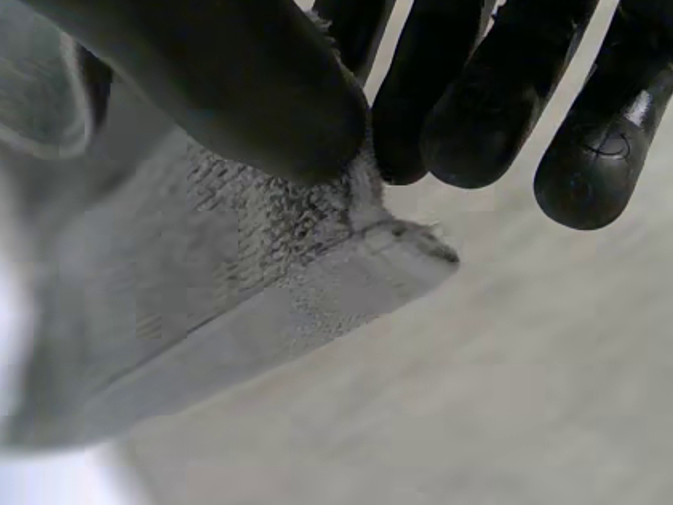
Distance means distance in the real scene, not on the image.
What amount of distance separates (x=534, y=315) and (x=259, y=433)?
0.903 ft

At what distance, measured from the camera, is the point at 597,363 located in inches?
21.07

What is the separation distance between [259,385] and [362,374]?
0.099 meters

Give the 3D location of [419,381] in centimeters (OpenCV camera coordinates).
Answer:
(7.6, 11.7, 57.2)

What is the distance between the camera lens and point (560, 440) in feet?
1.747

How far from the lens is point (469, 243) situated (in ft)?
1.924

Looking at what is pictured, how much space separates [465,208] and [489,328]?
0.116 m

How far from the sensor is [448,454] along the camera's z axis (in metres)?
0.554

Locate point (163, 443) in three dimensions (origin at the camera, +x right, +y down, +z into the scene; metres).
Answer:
(-0.163, 0.181, 0.618)

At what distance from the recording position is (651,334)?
20.73 inches

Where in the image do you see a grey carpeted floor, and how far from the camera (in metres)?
(648, 461), 0.510 metres

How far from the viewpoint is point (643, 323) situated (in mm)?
530

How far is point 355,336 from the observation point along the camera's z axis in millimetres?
594

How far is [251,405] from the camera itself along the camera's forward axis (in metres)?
0.605

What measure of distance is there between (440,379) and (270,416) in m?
0.162
